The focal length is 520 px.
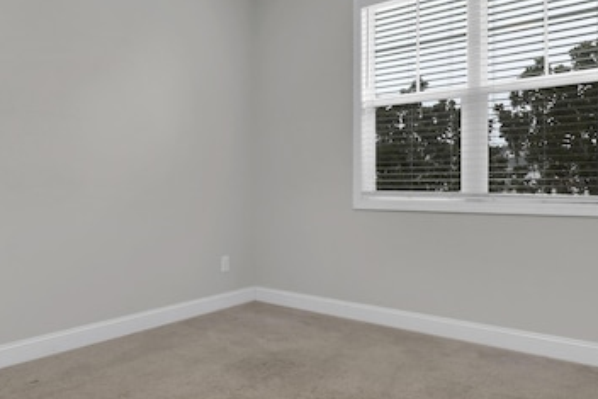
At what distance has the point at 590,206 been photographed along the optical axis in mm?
2975

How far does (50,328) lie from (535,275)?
2.88 meters

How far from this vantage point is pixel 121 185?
340 centimetres

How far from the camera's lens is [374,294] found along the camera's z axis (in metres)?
3.80

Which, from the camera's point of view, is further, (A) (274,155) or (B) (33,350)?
(A) (274,155)

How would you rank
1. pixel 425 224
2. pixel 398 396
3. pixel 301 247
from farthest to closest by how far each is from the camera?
pixel 301 247
pixel 425 224
pixel 398 396

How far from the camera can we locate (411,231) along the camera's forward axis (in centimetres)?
362

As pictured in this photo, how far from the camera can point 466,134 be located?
3.44 m

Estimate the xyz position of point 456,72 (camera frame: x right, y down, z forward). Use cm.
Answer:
(102, -84, 347)

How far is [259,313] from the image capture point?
4.04 m

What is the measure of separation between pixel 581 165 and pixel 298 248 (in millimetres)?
2057

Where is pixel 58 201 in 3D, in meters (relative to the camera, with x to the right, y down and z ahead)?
(-1.46, 0.01, 3.04)

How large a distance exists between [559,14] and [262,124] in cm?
228

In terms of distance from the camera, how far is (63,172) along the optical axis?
3.06 meters

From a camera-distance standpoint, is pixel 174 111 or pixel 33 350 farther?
pixel 174 111

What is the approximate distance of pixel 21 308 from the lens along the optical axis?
2.89m

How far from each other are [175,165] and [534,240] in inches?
94.8

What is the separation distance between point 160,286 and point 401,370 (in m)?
1.77

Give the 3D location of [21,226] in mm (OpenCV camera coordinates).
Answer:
(-1599, 154, 2865)

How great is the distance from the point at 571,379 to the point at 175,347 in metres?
2.17

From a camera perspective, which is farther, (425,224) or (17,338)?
(425,224)

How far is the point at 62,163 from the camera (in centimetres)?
305

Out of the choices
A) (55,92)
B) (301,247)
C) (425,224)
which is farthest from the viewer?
(301,247)
